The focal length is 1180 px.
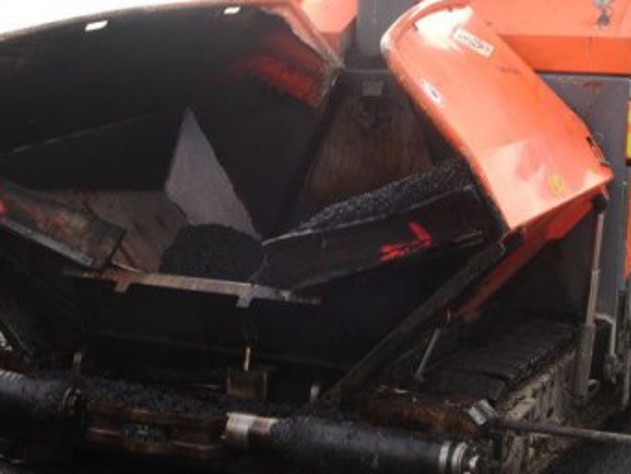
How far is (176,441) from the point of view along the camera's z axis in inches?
131

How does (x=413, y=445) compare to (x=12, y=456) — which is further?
(x=12, y=456)

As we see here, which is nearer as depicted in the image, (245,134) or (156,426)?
(156,426)

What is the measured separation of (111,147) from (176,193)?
12.4 inches

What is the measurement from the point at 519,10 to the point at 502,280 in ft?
3.41

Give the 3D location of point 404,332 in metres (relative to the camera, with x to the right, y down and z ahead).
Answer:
(0.23, 0.25, 3.10)

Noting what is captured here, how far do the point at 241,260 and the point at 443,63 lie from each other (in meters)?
1.07

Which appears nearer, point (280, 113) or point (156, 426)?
point (156, 426)

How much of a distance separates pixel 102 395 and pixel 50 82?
0.97m

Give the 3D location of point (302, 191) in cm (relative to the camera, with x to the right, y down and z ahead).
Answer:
(-4, -16, 408)

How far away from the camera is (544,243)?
140 inches

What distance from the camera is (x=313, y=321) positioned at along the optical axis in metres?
3.45

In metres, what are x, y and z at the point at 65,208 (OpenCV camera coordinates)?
(-0.77, -0.09, 3.66)

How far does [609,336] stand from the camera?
155 inches

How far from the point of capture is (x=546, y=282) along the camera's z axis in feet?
12.5

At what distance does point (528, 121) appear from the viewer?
129 inches

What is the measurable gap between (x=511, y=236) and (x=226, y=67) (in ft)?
4.59

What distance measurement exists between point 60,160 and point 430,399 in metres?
1.53

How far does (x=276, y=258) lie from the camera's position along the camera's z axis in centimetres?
326

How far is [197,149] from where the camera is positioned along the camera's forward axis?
4.17 meters

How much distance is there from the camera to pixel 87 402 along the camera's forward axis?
3473 mm
